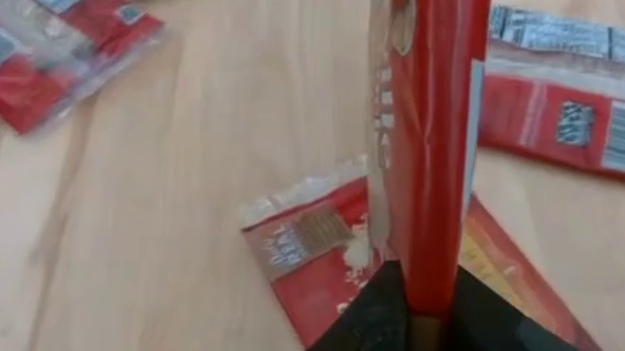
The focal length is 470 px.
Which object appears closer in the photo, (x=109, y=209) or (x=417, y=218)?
(x=417, y=218)

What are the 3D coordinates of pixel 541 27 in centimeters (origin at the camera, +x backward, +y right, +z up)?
(-27.0, 13.7, 8.9)

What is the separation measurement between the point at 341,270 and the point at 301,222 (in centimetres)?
3.3

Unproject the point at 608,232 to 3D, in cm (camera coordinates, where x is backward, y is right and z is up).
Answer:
(-20.4, 14.0, -2.7)

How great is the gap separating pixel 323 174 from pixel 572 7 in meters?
0.197

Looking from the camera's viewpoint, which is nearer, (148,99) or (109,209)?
(109,209)

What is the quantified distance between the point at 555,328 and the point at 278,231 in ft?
0.419

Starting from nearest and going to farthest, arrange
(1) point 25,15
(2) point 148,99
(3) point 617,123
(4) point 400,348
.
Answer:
(4) point 400,348 → (3) point 617,123 → (2) point 148,99 → (1) point 25,15

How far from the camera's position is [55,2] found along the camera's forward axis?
30.9cm

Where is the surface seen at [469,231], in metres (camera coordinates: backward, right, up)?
(-0.205, 0.072, -0.025)

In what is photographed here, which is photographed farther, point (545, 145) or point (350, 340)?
point (545, 145)

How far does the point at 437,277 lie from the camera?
0.078m

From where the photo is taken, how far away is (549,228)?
20.9cm

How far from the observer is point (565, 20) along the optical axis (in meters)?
0.272

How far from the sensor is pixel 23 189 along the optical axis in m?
0.253

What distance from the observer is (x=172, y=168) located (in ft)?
0.820

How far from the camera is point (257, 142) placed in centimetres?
25.3

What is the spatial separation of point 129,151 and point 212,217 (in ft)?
0.210

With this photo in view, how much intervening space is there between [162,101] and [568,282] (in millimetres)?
231

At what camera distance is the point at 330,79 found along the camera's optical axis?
271mm

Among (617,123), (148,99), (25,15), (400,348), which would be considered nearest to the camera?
(400,348)

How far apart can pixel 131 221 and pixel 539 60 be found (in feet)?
0.762

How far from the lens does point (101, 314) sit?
0.698 ft
